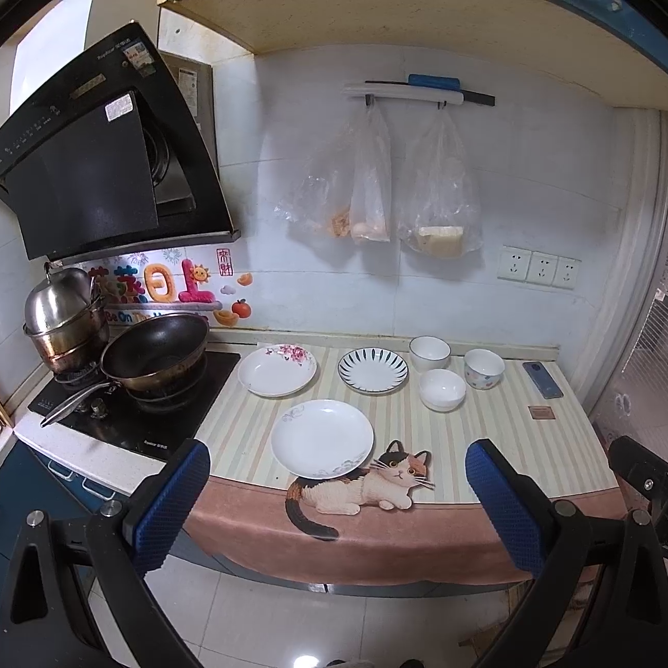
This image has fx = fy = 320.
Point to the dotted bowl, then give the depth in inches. (484, 369), 30.5 inches
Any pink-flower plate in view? Yes
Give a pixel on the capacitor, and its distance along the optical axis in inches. Capacitor not found
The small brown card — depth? 26.5 inches
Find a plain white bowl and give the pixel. (442, 389)
